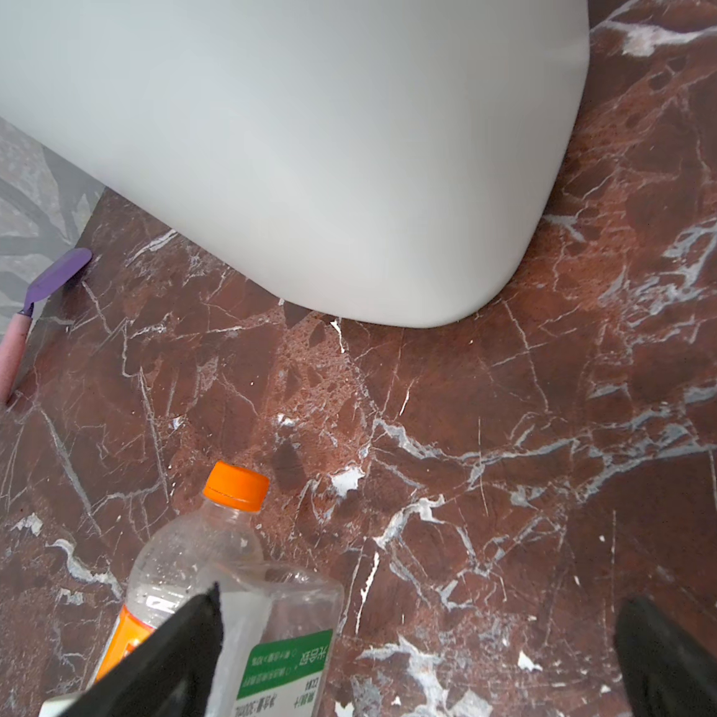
In this image, the orange-capped bottle at x=200, y=548 sits on the gripper's left.
The square bottle at x=277, y=658 lies roughly eleven centimetres from the fingertips.
Along the gripper's pointing direction, the orange-capped bottle at x=200, y=548 lies ahead of the fingertips by eight centimetres.
